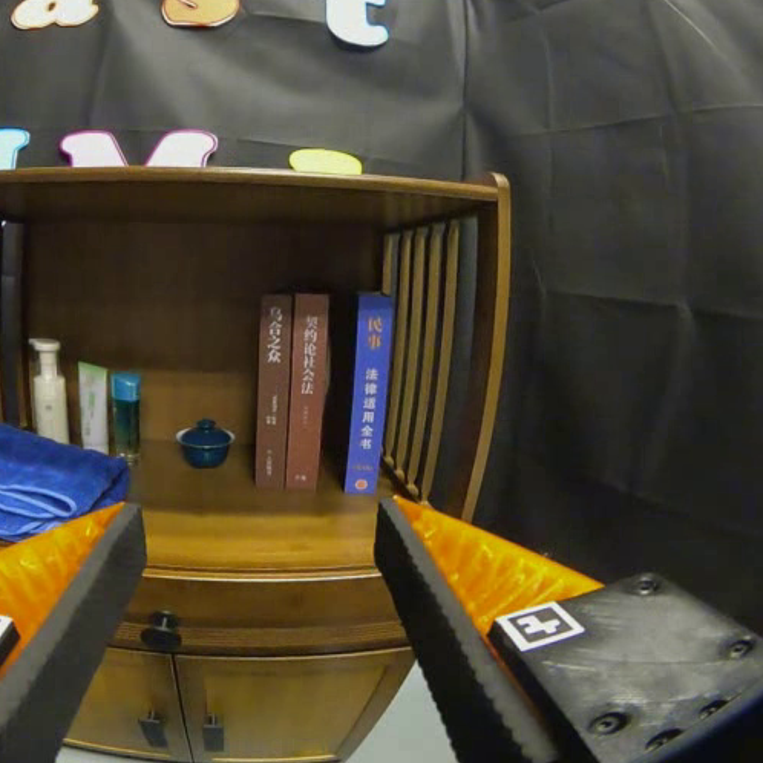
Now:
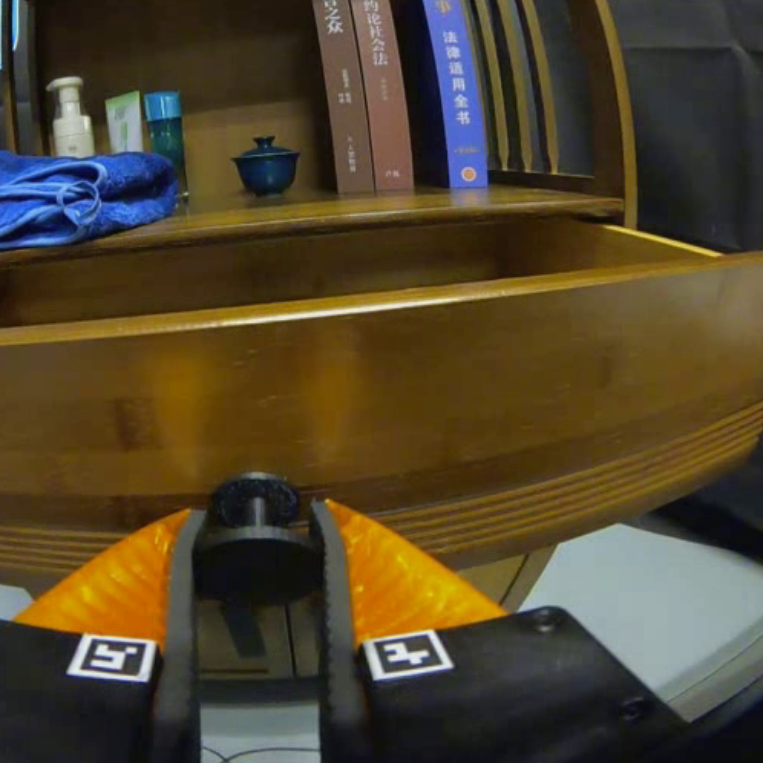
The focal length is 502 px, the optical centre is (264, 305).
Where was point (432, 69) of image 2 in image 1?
[349, 400]
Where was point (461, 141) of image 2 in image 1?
[360, 461]
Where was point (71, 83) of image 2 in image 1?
[51, 348]
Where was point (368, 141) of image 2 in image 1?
[285, 453]
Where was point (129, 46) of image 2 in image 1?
[104, 291]
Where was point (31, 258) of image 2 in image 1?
hidden
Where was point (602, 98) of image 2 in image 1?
[458, 491]
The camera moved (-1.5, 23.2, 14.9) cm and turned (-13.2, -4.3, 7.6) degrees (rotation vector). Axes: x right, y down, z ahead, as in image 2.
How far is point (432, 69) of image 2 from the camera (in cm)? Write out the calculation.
Same point in image 1: (349, 400)
Lens distortion: too large to triangulate
Estimated depth ≈ 41.1 cm
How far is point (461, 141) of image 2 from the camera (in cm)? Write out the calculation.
Same point in image 1: (360, 461)
Lens distortion: too large to triangulate
Estimated depth ≈ 42.1 cm
